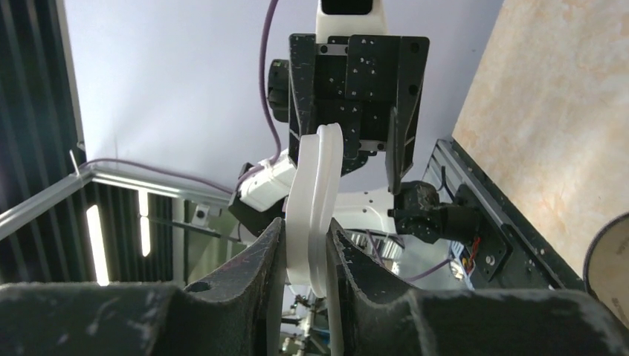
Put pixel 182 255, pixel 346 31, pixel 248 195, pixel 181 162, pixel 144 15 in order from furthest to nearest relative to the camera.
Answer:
pixel 182 255 → pixel 181 162 → pixel 144 15 → pixel 248 195 → pixel 346 31

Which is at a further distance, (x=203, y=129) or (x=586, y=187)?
(x=203, y=129)

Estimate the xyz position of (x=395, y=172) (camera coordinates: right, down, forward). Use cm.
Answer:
(5.2, -0.4, 20.6)

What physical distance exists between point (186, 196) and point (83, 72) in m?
0.400

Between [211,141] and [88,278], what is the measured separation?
2.642 m

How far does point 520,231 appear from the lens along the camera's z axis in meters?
0.443

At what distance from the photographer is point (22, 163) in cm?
193.9

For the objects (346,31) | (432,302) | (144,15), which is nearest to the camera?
(432,302)

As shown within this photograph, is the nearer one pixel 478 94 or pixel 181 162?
pixel 478 94

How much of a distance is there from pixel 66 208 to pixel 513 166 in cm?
282.4

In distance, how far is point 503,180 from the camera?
0.497m

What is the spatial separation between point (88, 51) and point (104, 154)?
0.908ft

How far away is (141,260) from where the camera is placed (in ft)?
12.205

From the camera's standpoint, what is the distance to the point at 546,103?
0.435 meters

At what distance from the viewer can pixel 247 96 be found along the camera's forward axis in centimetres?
78.7

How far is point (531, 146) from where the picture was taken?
1.468 ft

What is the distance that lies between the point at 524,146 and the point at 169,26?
0.752 metres

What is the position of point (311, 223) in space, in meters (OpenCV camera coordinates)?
(-0.001, 0.018, 0.129)

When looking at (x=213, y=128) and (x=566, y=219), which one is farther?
(x=213, y=128)

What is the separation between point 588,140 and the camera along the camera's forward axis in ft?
1.164

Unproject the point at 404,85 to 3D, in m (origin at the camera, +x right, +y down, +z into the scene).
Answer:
(0.065, -0.068, 0.234)

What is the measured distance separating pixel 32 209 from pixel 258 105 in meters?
0.562

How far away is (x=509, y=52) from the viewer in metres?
0.550
